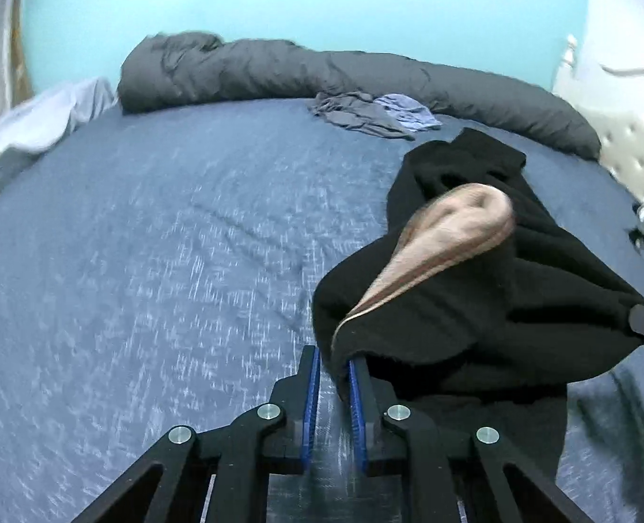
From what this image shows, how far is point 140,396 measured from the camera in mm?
168

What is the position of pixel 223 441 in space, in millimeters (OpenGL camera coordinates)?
(-26, -45, -61)

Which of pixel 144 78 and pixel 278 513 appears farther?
pixel 144 78

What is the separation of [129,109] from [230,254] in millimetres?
791

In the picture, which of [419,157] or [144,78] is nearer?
[419,157]

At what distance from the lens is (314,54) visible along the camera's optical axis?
2.337 ft

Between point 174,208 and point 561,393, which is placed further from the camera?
point 174,208

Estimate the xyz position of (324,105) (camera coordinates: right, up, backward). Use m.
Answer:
(0.003, 0.378, -0.635)

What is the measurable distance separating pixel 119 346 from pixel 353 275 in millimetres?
198

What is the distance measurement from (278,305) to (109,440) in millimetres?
182

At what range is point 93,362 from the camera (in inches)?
6.90

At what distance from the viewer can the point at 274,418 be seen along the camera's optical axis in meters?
0.071

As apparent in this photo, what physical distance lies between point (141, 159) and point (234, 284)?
38.7 centimetres

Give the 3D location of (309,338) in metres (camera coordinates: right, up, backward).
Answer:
(-0.010, -0.061, -0.225)

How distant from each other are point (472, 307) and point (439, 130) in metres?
0.705

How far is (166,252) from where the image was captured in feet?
0.894

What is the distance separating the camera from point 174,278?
0.249m

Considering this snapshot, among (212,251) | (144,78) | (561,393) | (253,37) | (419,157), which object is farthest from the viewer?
(253,37)

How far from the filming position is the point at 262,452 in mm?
61

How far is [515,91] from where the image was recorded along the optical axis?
722mm

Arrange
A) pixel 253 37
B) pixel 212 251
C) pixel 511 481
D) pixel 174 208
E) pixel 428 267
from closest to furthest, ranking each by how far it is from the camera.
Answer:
pixel 511 481 → pixel 428 267 → pixel 212 251 → pixel 174 208 → pixel 253 37

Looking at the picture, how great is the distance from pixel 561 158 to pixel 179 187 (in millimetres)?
1108

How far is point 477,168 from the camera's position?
42.2 cm
